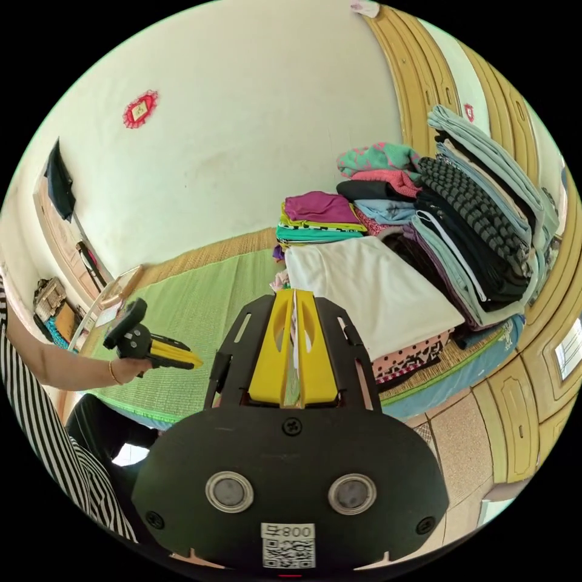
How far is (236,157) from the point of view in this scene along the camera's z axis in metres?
0.648

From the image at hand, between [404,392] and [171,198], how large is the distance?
124.6 cm

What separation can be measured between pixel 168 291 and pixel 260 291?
1.628 ft

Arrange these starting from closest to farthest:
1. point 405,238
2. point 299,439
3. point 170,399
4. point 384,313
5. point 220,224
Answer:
point 299,439, point 384,313, point 170,399, point 405,238, point 220,224

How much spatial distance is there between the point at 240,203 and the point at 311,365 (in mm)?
951

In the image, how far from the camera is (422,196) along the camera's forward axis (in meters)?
0.355

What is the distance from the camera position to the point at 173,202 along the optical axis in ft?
2.406

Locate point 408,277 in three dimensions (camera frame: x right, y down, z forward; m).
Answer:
(0.233, -0.037, 0.292)

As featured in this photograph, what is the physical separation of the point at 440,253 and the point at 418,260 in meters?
0.068

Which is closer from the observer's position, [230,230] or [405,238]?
[405,238]

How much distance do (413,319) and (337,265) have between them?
0.600 feet

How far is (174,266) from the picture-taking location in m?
0.860

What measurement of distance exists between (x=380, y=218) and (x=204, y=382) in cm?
76.3

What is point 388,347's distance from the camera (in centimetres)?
21.2

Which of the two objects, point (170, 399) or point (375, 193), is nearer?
point (170, 399)

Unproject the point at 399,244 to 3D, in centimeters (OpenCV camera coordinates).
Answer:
(35.0, -16.9, 47.5)

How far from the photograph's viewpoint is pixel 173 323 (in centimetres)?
52.7

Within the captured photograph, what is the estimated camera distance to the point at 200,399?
13.33 inches

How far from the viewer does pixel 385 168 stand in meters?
0.424

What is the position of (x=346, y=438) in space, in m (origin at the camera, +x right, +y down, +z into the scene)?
(0.017, 0.045, 0.041)

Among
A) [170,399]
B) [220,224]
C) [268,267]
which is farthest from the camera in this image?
[220,224]

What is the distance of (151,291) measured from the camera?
72.2 cm

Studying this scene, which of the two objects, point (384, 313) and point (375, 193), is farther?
point (375, 193)
